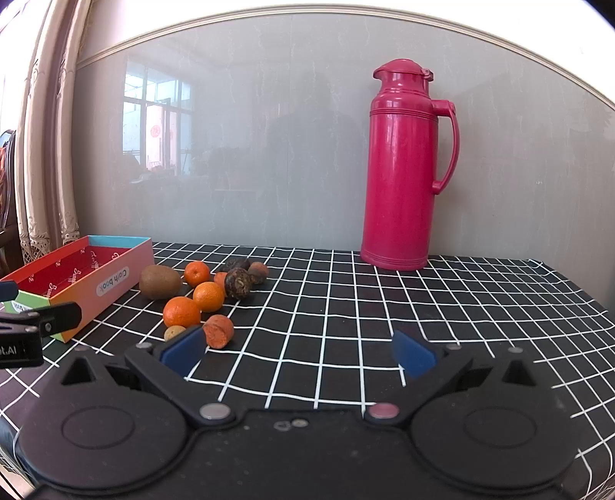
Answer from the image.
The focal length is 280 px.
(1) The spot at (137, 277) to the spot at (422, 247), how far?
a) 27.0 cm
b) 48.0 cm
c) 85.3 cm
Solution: b
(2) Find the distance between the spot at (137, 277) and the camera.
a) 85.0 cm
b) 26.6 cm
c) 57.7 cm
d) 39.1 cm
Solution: d
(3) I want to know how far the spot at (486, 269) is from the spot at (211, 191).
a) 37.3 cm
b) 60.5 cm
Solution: b
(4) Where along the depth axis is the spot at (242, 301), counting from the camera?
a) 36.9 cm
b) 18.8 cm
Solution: a
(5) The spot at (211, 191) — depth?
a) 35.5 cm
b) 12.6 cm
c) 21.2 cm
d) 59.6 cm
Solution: d
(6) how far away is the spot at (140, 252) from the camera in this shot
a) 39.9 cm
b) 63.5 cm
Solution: a
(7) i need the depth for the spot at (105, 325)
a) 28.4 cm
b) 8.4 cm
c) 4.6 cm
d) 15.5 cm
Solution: a
